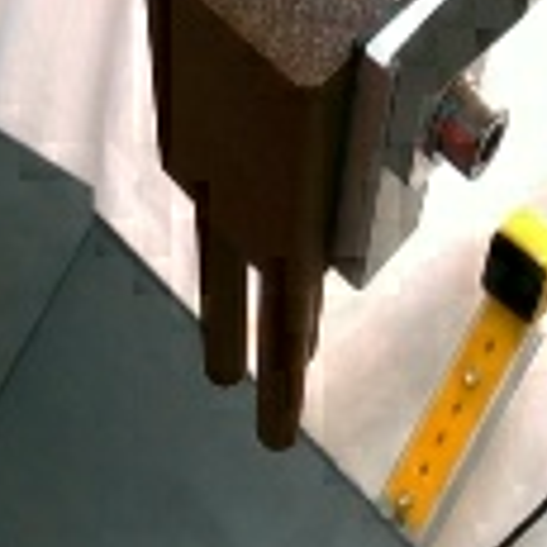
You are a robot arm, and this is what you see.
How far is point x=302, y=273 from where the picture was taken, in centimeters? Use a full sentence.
Measured from the camera, point x=302, y=273 is 13.3 cm away.
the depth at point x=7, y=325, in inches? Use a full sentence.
Point x=7, y=325 sits 20.6 in from the camera.
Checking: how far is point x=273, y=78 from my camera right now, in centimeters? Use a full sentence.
Seen from the camera, point x=273, y=78 lies at a depth of 11.3 cm.
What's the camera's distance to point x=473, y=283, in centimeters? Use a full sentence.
Point x=473, y=283 is at a depth of 60.4 cm.
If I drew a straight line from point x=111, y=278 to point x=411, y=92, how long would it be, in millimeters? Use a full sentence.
distance from point x=111, y=278 to point x=411, y=92 is roughly 492 mm
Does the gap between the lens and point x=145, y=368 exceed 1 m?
nope
